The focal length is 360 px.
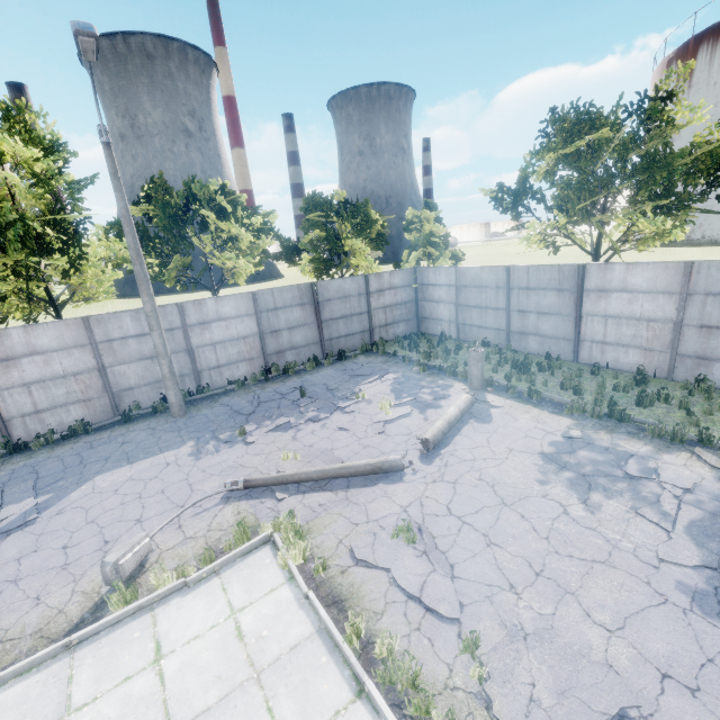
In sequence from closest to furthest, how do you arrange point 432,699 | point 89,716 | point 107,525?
point 432,699, point 89,716, point 107,525

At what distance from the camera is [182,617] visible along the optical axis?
543cm

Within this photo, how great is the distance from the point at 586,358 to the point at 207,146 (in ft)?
271

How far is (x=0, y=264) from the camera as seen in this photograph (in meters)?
11.6

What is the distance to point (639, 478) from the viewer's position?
736cm

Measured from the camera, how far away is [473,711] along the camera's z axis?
158 inches

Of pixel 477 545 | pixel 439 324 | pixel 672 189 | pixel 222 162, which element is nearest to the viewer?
pixel 477 545

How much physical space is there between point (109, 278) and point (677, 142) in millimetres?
82878

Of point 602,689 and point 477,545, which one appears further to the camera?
point 477,545

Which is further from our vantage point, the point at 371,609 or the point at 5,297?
the point at 5,297

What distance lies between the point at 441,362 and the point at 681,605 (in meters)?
11.1

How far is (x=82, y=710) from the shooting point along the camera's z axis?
438 centimetres

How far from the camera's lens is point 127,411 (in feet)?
43.5

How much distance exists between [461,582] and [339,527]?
2391 mm

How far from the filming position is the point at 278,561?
597 cm

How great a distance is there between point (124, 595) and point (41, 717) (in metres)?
1.42

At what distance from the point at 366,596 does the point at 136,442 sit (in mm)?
8997

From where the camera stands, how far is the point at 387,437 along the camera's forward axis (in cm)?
993

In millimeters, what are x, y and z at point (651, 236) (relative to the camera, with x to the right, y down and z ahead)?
(10187, -4299, 12562)

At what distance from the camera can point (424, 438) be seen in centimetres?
892

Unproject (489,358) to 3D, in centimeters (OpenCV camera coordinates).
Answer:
(527, -7, 1459)

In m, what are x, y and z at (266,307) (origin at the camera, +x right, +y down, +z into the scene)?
(-4.09, -2.28, 15.68)
